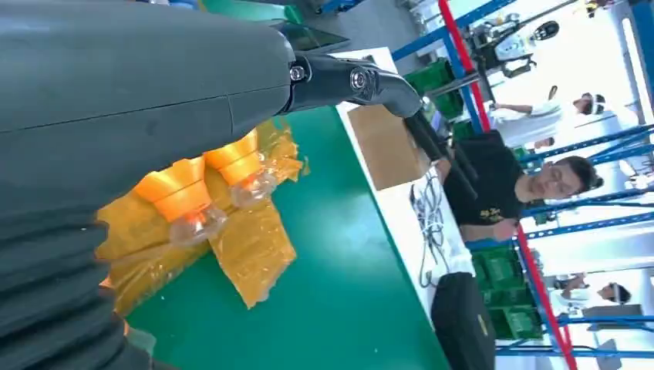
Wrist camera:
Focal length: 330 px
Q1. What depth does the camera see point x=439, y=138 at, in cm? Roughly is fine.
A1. It's about 75 cm away.

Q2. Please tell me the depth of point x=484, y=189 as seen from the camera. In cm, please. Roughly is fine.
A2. Approximately 150 cm.

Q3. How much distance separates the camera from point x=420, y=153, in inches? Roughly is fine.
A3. I'd estimate 30 in.

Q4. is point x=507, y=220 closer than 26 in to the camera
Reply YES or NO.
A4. NO

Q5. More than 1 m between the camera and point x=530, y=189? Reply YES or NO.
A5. YES

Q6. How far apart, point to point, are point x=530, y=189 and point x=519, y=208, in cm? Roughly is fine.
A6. Best guess: 10 cm.

